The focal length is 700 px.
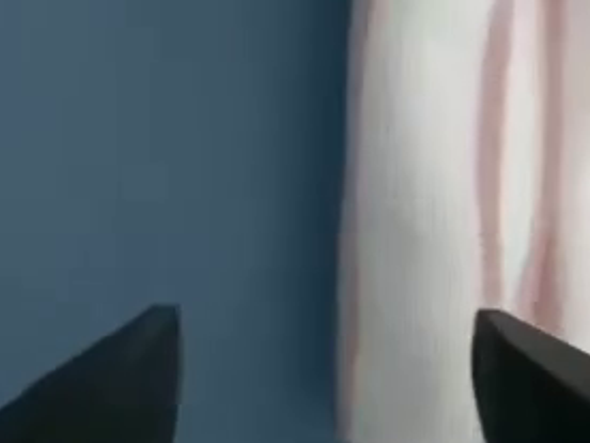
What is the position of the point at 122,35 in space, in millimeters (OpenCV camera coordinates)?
(-40, -43, 160)

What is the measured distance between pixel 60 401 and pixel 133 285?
8.4 centimetres

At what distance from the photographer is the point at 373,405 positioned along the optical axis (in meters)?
0.17

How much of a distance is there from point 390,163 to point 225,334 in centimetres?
5.8

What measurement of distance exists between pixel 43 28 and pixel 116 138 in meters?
0.03

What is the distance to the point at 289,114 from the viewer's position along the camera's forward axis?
17.6 cm

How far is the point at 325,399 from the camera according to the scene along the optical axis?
170mm

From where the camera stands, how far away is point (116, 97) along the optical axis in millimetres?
157

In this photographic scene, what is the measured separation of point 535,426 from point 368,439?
0.08m

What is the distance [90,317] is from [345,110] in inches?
3.28

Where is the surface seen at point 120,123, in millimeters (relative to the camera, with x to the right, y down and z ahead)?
(-40, -23, 157)

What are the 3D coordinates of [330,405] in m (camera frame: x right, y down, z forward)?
(0.008, 0.045, 0.170)

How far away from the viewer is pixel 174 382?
9.7 cm

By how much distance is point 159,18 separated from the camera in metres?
0.16

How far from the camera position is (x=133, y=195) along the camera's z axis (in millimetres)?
155

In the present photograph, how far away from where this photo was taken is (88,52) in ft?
0.51

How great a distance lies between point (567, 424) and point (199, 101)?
11.4 cm

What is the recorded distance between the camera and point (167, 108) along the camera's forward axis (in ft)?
0.53
